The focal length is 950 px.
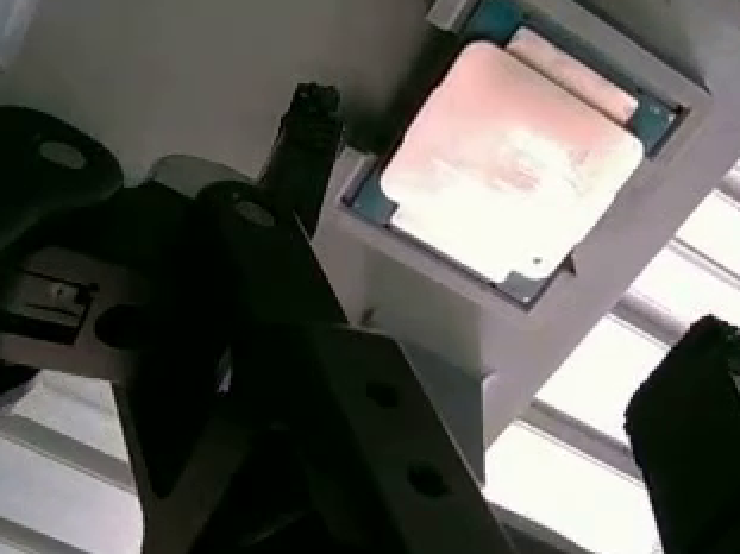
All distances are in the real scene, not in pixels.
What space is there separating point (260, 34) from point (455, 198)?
0.052 m

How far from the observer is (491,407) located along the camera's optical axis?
0.784 feet

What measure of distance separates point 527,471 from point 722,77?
121mm

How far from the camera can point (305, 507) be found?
83 millimetres

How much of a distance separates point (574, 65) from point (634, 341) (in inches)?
3.22

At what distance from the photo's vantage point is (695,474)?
0.129 m

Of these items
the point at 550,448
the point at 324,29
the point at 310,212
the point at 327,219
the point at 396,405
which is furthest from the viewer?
the point at 550,448

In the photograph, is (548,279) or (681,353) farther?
(548,279)

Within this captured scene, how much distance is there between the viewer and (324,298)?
103 mm

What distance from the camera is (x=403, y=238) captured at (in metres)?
0.204

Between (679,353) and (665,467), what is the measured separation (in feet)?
0.063

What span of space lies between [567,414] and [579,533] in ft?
0.145

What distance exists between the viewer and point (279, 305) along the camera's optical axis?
9.8 centimetres

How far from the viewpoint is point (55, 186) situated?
0.101m

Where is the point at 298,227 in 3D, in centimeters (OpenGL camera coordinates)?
(-0.8, 0.6, -11.4)

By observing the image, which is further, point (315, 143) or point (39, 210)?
point (315, 143)

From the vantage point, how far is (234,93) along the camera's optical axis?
20.2 cm

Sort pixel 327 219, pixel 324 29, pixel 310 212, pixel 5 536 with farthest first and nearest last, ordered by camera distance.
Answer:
1. pixel 5 536
2. pixel 327 219
3. pixel 324 29
4. pixel 310 212

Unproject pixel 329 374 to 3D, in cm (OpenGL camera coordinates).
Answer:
(-0.4, -0.9, -8.7)

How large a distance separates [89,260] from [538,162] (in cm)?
11.1

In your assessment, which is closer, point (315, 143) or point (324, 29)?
point (315, 143)

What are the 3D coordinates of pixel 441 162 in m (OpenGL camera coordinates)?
(0.015, 0.023, -0.191)

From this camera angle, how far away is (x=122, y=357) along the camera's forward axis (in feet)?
0.353
